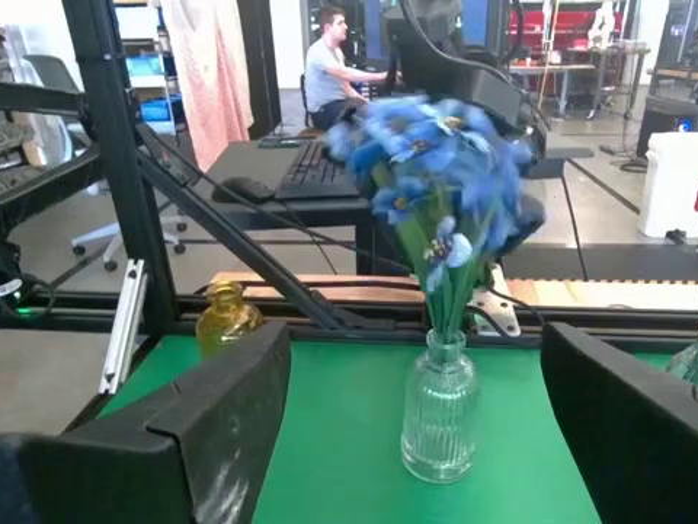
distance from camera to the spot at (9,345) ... 2.1 meters
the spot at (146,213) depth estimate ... 0.5 meters
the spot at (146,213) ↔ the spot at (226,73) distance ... 3.6 meters
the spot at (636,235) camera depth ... 2.9 meters
